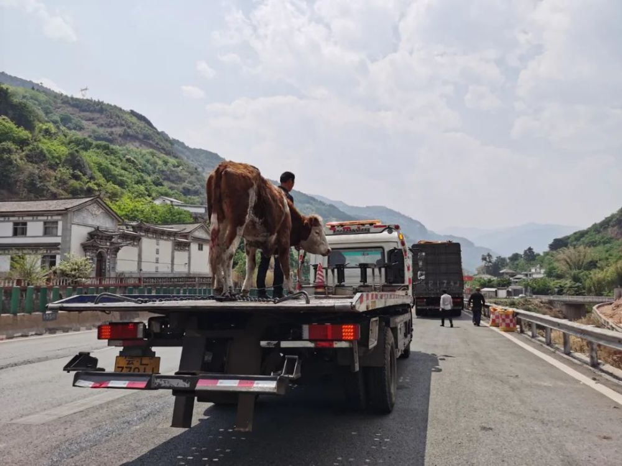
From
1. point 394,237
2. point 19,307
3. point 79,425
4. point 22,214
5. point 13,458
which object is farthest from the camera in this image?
point 22,214

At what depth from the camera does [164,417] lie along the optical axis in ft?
18.7

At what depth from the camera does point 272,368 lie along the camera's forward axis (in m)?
4.41

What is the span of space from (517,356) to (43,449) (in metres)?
9.42

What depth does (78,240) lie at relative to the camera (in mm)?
41875

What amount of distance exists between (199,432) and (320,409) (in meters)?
1.62

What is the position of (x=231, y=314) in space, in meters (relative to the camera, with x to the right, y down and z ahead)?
(-0.77, 0.79, 4.64)

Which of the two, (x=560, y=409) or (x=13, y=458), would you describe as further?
(x=560, y=409)

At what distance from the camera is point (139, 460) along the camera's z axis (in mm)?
4234

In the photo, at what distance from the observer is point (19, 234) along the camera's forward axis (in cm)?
4206

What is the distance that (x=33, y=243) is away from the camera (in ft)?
136

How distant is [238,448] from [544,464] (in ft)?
8.86

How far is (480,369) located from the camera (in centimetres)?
901

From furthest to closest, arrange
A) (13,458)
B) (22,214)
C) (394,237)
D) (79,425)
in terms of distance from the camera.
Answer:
(22,214), (394,237), (79,425), (13,458)

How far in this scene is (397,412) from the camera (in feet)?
19.1

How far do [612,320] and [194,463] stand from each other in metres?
23.9

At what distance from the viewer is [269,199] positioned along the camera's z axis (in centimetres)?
572

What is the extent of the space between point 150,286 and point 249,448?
35988mm

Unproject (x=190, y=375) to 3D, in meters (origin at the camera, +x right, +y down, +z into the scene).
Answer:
(-1.02, 1.21, 4.09)

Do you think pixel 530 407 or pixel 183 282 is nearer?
pixel 530 407

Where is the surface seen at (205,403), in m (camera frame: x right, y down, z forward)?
(-1.43, 2.32, 6.55)

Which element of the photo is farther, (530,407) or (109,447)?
(530,407)

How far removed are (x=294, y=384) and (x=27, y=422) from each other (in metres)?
3.06
